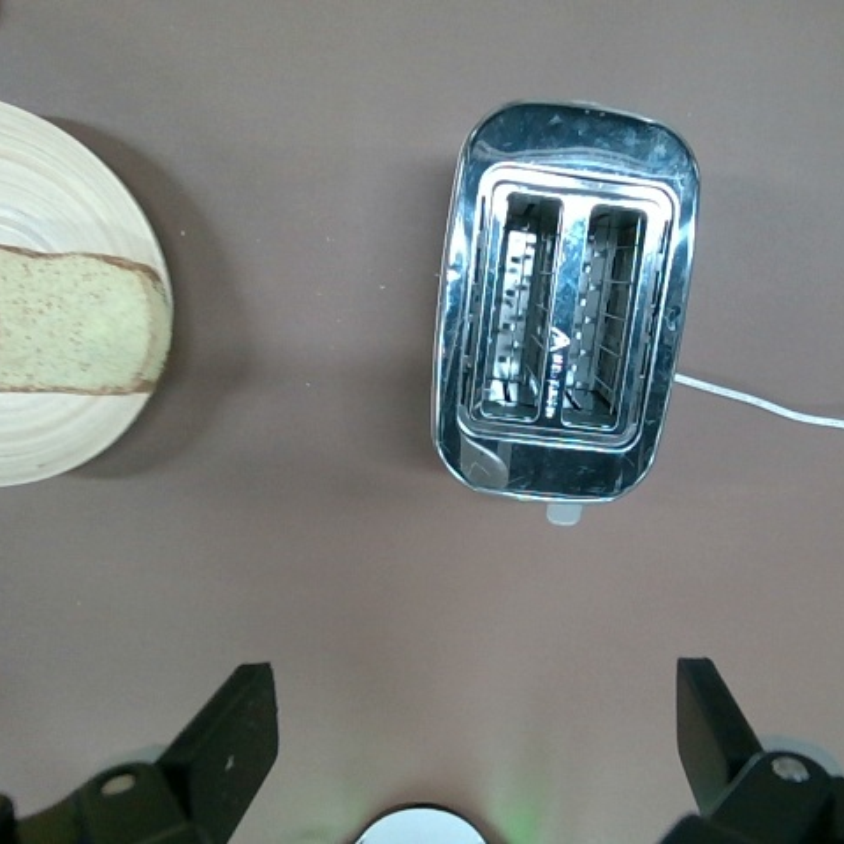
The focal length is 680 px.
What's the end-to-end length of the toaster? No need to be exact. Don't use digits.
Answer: Twenty-five centimetres
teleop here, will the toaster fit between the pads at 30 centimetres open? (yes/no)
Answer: Yes
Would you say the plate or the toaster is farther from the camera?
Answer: The plate
